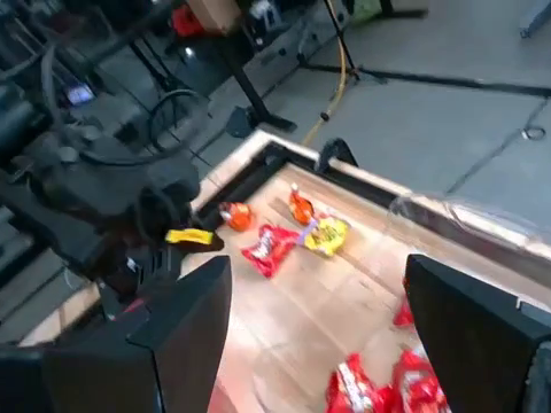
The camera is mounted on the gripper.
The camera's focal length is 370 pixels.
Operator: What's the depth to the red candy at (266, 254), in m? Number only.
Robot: 0.571
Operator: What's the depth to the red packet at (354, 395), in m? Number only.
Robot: 0.335
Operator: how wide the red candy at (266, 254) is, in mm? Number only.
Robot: 71
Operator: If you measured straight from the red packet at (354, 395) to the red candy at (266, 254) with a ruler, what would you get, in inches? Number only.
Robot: 10.7
